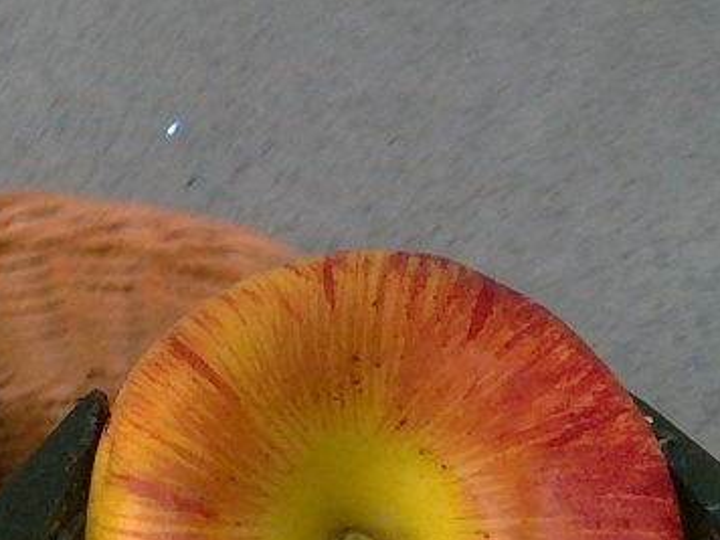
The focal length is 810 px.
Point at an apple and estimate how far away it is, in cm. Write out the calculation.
Pixel: (381, 488)
Endpoints: (94, 480), (670, 480)
Size in the image = 670 - 94 = 576 px
True size ~ 5.4 cm
Depth = focal length * true size / size in the image = 810 * 5.4 / 576 = 7.6 cm
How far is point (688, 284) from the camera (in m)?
0.295
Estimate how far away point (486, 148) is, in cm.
32.2
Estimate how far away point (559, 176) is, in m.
0.317
